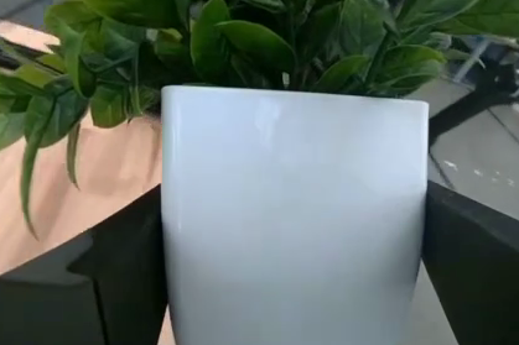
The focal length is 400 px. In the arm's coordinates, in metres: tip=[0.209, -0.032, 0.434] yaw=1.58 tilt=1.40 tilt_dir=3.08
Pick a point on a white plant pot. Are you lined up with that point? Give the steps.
White plant pot: at (292, 214)
Going straight down, the gripper lands at: (301, 202)
Offset right in the image ≈ -0.010 m
Offset up in the image ≈ -0.024 m
Image right, in the arm's axes = (cos(yaw), sin(yaw)) = (cos(1.58), sin(1.58)) = (-0.009, 1.000)
Image up, in the arm's axes = (-sin(yaw), cos(yaw)) = (-1.000, -0.009)
Move = offset right × image right + offset up × image up = -0.010 × (-0.009, 1.000) + (-0.024) × (-1.000, -0.009) = (0.024, -0.010) m
Target = tip + move = (0.209, -0.032) + (0.024, -0.010) = (0.233, -0.042) m
Length of the move = √(0.024² + (-0.010)²) = 0.026 m
Lined up (within 0.02 m)? 0.026 ≥ 0.02, so no
